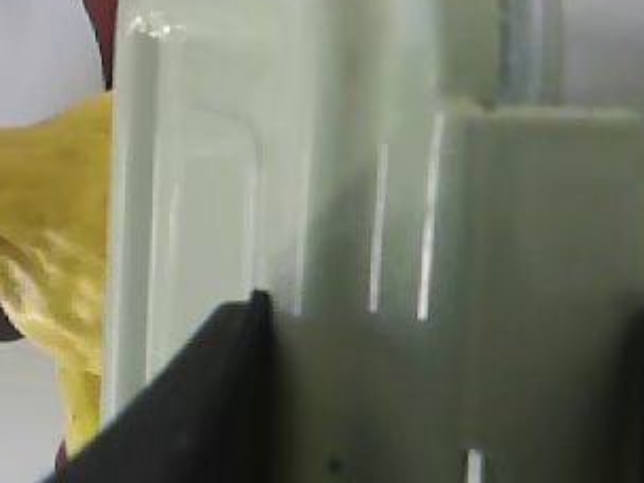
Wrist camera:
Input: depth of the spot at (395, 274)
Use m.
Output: That's 0.104 m.
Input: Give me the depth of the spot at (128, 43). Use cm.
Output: 16.4 cm from the camera.
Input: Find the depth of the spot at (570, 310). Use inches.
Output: Close to 4.0 in.
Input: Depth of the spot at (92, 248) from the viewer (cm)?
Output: That's 25.3 cm.
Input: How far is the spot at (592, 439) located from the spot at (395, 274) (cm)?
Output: About 2.7 cm, straight-line.
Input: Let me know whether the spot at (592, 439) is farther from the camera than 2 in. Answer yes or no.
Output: Yes.
